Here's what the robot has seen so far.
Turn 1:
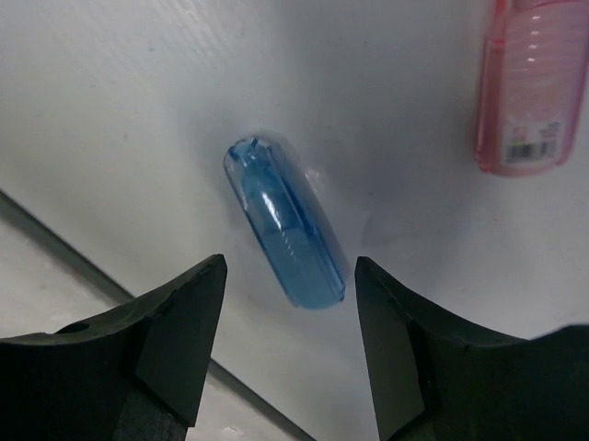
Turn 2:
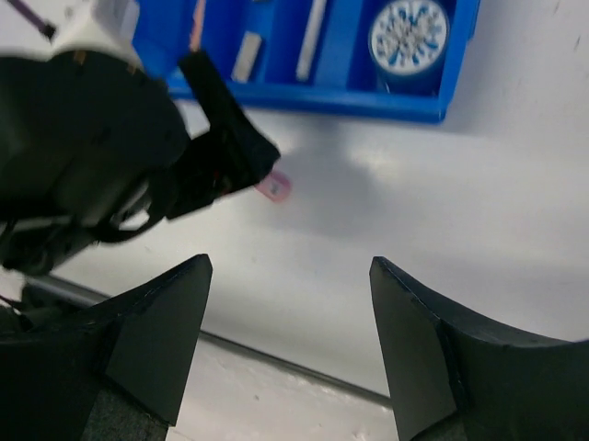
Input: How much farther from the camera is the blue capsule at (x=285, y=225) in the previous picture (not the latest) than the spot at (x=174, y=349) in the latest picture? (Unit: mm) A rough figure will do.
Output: 33 millimeters
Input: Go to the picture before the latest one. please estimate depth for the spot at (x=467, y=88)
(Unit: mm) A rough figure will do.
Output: Approximately 113 millimeters
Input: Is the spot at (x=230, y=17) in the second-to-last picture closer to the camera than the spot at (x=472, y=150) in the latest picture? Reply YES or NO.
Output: YES
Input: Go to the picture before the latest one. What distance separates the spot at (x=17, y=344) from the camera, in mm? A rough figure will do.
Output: Approximately 43 millimeters
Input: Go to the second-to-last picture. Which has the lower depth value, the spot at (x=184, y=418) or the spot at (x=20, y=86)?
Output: The spot at (x=184, y=418)
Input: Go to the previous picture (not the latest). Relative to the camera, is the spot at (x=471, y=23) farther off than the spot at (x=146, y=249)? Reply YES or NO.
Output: NO
